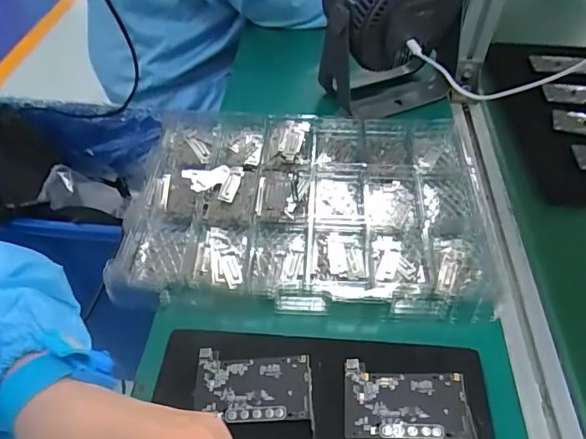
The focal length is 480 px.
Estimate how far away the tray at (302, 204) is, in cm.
48.6
